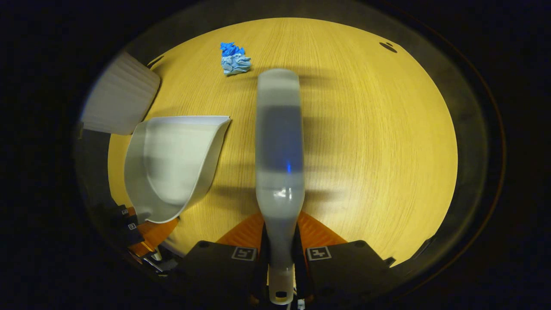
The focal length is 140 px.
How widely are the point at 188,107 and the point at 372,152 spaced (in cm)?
25.8

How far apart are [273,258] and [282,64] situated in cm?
24.9

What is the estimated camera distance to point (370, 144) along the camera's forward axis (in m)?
0.133

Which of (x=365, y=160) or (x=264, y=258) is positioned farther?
(x=365, y=160)

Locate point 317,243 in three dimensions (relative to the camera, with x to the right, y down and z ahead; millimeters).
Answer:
(28, 67, 76)

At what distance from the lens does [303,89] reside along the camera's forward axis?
144 millimetres

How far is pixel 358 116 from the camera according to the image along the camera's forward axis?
136mm

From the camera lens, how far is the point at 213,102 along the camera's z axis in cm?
15.6

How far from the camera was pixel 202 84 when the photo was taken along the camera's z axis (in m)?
0.161

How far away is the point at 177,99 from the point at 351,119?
262 millimetres

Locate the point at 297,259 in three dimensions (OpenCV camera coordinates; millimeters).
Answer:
(13, 71, 62)

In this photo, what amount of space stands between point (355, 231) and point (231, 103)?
0.242 meters

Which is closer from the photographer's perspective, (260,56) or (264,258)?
(264,258)

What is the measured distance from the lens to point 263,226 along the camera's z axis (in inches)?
3.90

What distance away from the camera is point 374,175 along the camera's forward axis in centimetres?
13.1

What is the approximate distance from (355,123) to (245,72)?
164 millimetres

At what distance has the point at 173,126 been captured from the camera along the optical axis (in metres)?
0.161

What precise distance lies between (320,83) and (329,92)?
1.9 cm

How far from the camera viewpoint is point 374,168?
0.432 ft

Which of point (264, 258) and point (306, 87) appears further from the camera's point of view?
point (306, 87)

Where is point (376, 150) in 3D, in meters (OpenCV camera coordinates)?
(0.120, -0.011, 0.132)
